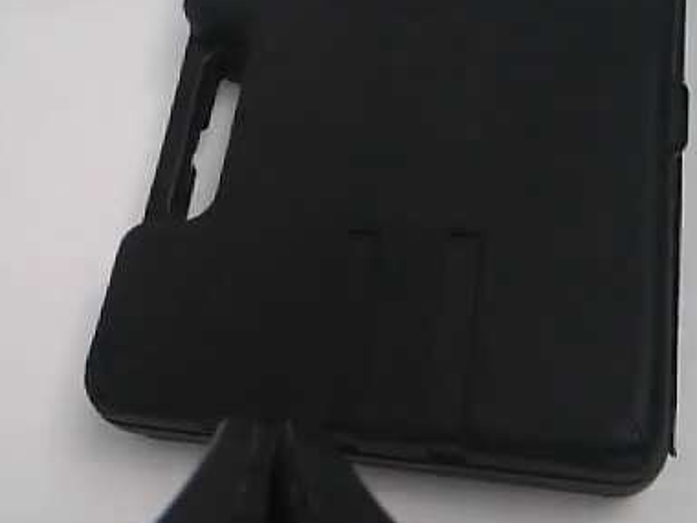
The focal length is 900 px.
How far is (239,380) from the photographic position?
1.114 ft

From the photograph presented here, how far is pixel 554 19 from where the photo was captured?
0.374 metres

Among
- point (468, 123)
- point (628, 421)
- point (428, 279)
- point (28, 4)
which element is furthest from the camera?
point (28, 4)

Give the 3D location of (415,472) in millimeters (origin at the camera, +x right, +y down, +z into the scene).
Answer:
(26, 84, 364)

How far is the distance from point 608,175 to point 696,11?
0.130 m

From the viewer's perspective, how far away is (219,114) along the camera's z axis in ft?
1.518

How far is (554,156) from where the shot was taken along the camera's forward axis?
1.145 feet

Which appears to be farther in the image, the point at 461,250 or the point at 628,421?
the point at 461,250

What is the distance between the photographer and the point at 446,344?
32.7 centimetres

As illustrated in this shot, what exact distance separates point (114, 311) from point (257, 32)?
5.62 inches

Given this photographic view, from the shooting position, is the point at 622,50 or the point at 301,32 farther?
the point at 301,32

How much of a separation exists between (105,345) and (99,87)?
18.8 centimetres

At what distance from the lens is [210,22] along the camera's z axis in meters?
0.425

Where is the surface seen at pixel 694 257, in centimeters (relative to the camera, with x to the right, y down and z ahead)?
(13.6, -0.1, 37.8)

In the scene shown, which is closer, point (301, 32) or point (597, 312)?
point (597, 312)

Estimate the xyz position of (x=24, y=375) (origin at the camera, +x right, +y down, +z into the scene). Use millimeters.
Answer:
(-157, 55, 426)

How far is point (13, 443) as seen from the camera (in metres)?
0.411

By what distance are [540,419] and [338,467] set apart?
220 mm

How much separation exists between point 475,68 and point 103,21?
243 mm

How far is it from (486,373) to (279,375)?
75 millimetres

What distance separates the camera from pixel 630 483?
0.310 m

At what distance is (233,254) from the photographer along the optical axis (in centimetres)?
36.4

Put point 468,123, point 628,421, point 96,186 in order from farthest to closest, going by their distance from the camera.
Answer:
point 96,186, point 468,123, point 628,421
